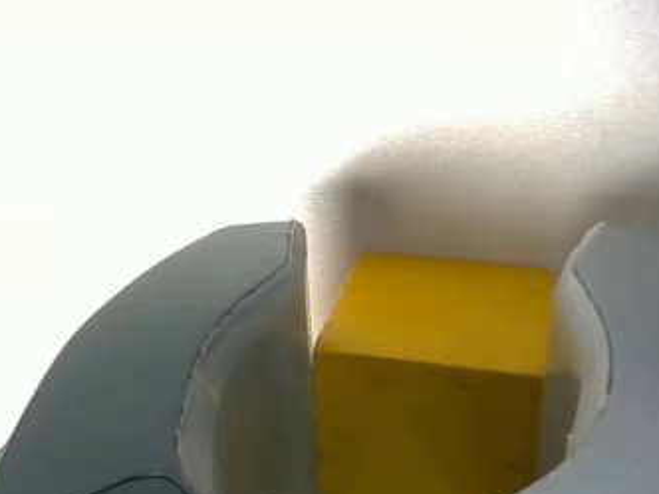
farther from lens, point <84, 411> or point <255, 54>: Point <255, 54>
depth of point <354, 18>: 6 in
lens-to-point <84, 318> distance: 8 in
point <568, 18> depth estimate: 5 in
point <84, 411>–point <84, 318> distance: 5 in
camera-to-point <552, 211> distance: 6 in
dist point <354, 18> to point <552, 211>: 2 in
